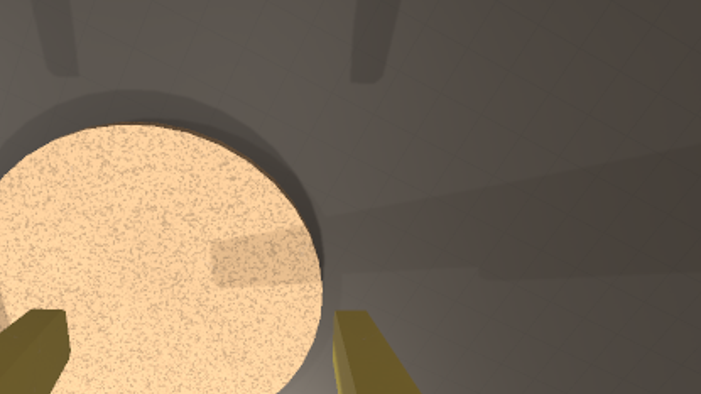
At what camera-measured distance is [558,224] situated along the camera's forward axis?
0.486 ft

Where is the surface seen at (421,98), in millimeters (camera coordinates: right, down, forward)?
(17, -25, 130)

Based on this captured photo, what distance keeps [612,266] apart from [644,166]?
3.0 cm

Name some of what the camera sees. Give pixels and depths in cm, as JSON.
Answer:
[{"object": "coaster", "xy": [152, 274], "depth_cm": 13.2}]

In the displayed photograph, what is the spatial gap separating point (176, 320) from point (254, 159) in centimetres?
5.2

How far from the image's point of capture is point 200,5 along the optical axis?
0.11 metres

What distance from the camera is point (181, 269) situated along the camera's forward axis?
0.13 metres

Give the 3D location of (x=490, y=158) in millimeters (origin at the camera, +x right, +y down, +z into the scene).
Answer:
(35, -10, 138)

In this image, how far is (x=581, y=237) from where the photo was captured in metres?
0.15

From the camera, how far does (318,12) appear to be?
119 millimetres

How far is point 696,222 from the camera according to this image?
0.15 metres

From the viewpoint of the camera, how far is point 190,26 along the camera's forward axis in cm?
11.6

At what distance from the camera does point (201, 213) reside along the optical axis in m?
0.13
